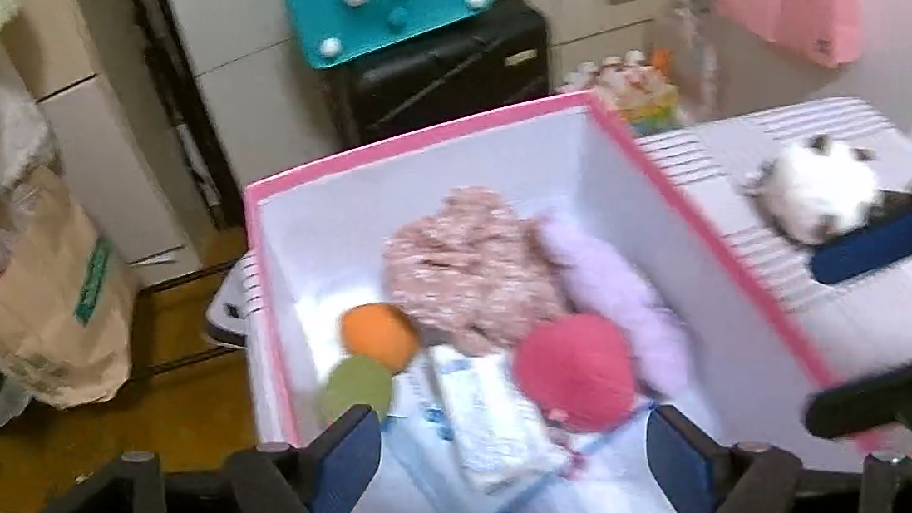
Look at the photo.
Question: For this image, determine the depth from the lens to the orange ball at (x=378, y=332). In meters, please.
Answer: around 0.326m

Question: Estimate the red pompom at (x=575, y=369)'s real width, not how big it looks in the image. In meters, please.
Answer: around 0.057m

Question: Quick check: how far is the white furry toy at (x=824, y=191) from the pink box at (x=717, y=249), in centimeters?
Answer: around 15.5cm

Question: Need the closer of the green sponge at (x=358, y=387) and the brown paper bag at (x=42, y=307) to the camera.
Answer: the green sponge

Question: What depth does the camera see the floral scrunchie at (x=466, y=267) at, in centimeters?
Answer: around 30.0cm

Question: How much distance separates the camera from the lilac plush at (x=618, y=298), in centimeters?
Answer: around 30.9cm

